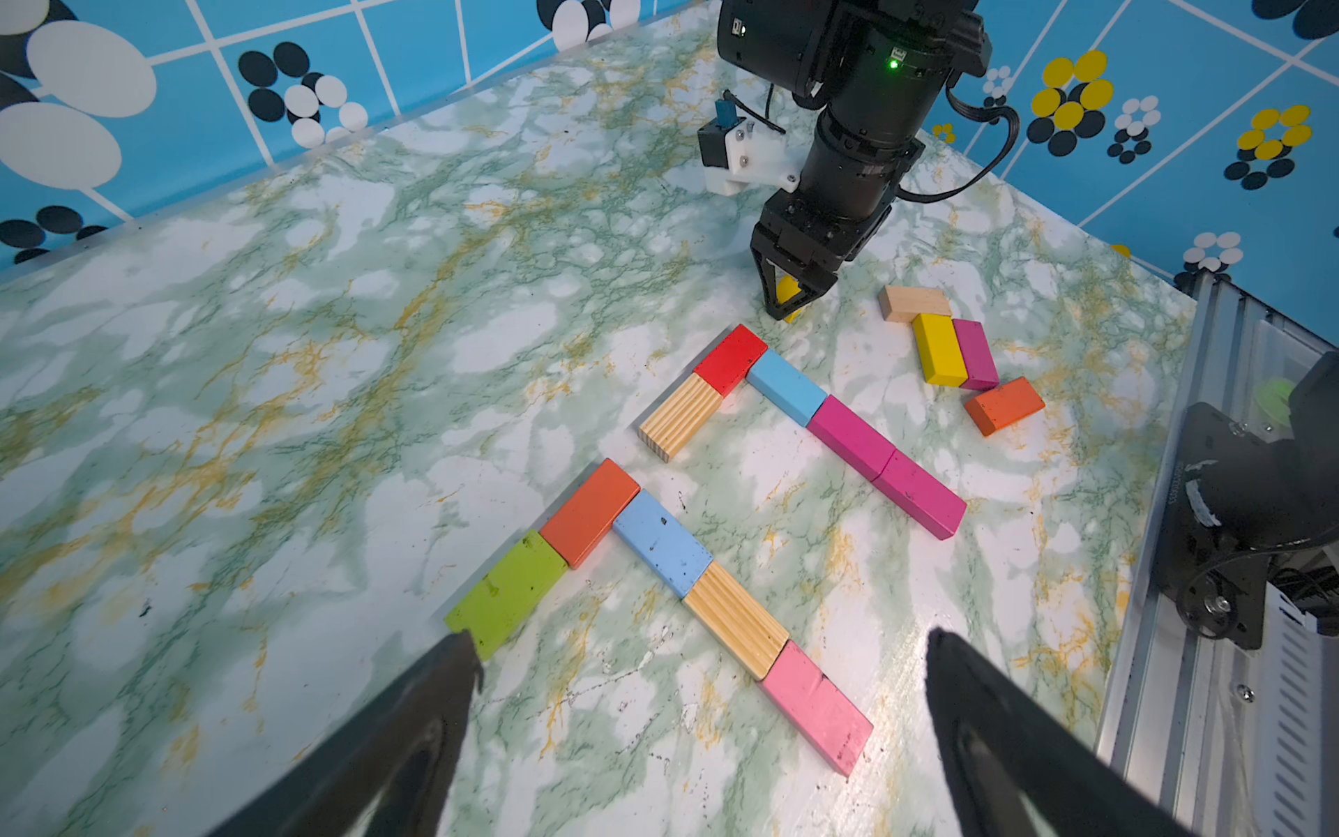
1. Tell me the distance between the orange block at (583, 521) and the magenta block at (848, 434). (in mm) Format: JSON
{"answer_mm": 196}
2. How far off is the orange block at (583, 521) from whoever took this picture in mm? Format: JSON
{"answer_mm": 288}
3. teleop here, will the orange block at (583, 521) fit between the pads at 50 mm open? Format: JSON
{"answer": true}
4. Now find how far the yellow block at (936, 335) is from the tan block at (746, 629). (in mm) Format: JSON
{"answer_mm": 284}
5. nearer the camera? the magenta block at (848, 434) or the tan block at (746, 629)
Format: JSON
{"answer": "tan block"}
